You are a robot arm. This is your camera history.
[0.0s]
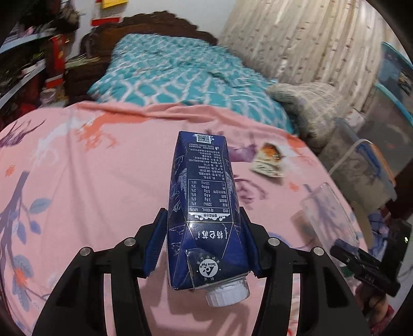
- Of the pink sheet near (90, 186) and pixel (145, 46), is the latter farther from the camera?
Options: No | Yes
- Yes
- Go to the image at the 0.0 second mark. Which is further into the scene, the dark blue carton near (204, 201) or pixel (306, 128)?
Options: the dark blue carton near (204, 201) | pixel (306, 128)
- pixel (306, 128)
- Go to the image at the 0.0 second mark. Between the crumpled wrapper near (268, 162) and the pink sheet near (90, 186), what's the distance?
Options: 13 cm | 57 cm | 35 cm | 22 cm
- 35 cm
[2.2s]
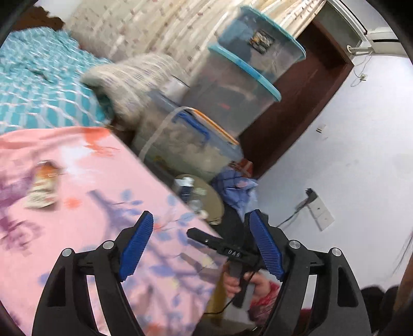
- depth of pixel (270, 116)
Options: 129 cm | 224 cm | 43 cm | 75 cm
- 129 cm
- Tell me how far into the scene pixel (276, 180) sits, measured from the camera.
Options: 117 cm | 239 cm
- 117 cm
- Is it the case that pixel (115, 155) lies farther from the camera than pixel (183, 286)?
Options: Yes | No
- Yes
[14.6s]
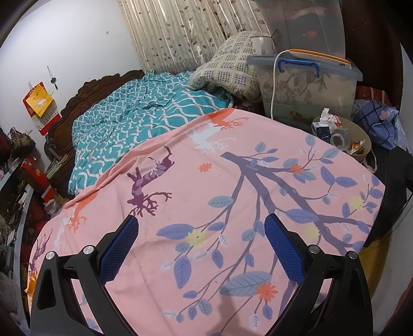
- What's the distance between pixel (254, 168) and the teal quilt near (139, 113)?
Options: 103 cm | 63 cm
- 103 cm
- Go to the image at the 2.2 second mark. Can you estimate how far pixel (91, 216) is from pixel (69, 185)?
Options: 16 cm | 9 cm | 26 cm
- 9 cm
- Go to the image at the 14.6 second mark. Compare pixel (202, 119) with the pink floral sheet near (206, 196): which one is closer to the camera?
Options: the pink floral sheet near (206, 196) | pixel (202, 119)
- the pink floral sheet near (206, 196)
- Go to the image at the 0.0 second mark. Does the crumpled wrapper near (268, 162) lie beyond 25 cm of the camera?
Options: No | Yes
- Yes
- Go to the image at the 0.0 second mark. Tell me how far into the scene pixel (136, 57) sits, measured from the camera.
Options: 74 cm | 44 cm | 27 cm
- 74 cm
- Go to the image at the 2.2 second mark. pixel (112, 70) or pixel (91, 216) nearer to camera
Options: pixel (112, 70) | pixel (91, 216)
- pixel (91, 216)
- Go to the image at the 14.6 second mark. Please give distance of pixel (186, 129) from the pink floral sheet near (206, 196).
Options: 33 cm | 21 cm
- 33 cm
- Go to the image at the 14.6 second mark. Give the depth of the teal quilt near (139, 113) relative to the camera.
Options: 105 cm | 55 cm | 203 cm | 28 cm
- 105 cm
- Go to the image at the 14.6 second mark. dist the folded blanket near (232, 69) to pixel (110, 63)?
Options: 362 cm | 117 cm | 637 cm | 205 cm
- 205 cm
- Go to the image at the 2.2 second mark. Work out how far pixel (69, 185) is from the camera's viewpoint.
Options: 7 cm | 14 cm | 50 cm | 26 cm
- 26 cm
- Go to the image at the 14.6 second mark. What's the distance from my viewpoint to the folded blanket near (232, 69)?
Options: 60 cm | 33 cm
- 60 cm
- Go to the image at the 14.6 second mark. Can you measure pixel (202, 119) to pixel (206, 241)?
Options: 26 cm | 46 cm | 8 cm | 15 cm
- 46 cm
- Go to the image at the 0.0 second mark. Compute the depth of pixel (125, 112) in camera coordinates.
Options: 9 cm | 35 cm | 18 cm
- 35 cm
